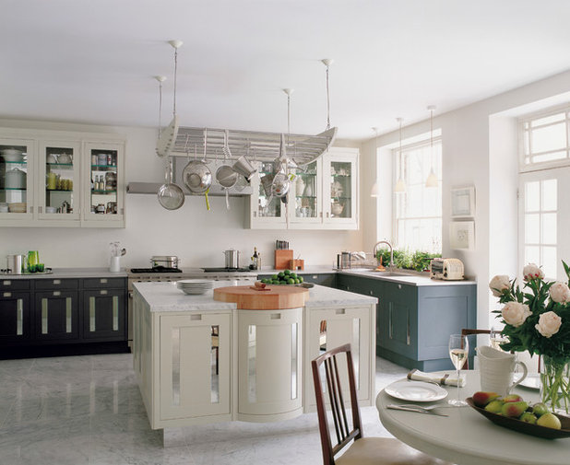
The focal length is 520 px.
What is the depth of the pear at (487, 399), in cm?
174.6
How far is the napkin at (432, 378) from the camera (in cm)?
220.1
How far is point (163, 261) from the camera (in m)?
6.27
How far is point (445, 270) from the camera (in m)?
5.25
